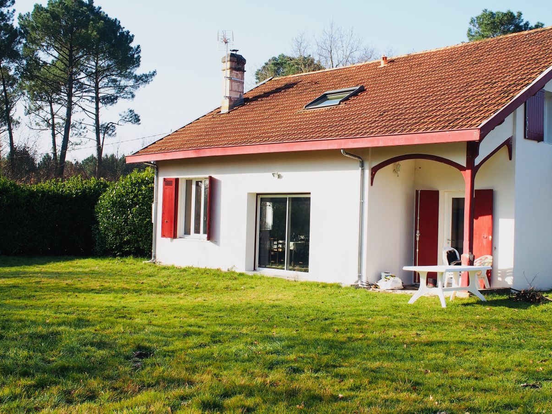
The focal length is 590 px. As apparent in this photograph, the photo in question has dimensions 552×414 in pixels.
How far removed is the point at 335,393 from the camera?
483 cm

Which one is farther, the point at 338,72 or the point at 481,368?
the point at 338,72

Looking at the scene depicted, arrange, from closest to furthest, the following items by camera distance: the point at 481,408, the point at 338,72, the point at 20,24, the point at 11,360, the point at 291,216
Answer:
1. the point at 481,408
2. the point at 11,360
3. the point at 291,216
4. the point at 338,72
5. the point at 20,24

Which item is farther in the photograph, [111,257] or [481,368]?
[111,257]

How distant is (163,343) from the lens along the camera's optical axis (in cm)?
636

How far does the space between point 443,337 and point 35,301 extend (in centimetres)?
597

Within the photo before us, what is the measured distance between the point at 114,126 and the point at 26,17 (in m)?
7.74

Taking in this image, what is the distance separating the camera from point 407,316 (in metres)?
8.35

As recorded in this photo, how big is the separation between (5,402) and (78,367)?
92cm

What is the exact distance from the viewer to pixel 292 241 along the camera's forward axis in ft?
43.7

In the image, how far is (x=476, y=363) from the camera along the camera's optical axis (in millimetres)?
5859

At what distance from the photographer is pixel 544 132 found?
1197cm

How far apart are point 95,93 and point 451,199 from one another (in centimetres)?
2706

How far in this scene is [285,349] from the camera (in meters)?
6.21

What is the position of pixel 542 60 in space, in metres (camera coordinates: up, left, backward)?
(2.88, -5.21, -11.58)

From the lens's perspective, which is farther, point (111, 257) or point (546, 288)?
point (111, 257)

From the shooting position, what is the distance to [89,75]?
3372cm

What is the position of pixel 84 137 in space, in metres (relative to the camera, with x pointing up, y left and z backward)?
(4.23, 11.60, -36.10)

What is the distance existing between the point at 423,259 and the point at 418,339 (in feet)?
19.1

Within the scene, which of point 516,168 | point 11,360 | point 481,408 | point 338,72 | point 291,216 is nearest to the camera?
point 481,408

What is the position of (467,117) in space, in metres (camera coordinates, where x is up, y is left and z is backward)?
(1.51, -3.25, -10.08)

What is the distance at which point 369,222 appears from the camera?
11653mm

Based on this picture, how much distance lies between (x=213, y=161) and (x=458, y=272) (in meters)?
7.04
